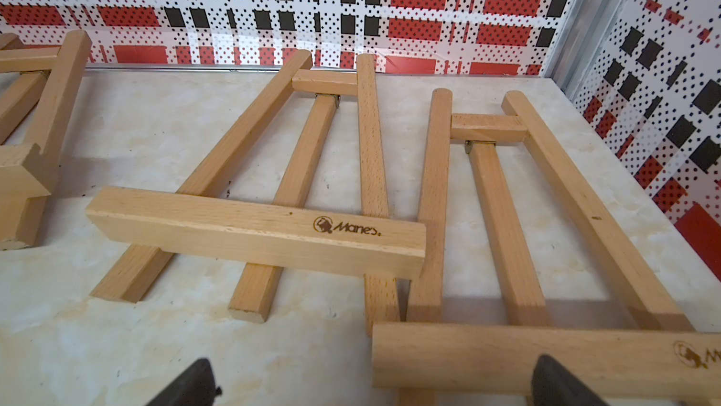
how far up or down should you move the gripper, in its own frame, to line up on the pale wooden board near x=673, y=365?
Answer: down 1.3 inches
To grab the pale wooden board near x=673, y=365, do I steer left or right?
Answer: right
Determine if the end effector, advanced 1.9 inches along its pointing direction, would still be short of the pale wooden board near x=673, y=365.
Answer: no
